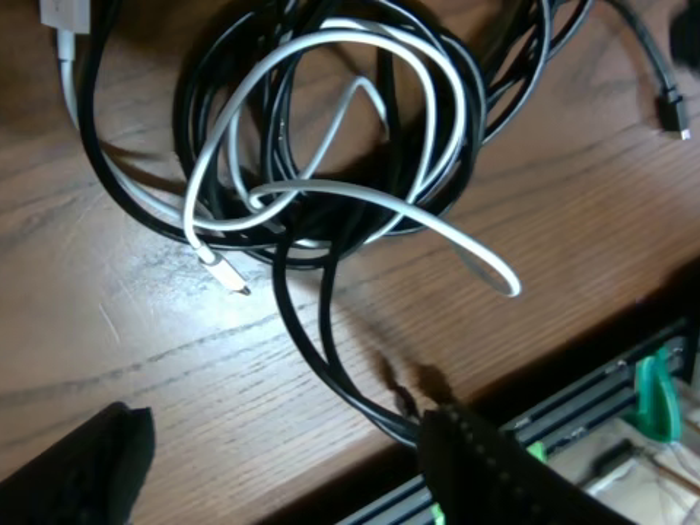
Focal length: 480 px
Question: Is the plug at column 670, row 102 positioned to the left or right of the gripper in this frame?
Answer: Hmm, right.

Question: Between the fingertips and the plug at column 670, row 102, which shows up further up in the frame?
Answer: The plug at column 670, row 102 is further up in the frame.

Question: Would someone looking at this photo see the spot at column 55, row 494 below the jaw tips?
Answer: Yes.

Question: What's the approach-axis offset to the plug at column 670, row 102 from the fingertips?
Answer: The plug at column 670, row 102 is 17.0 centimetres ahead.

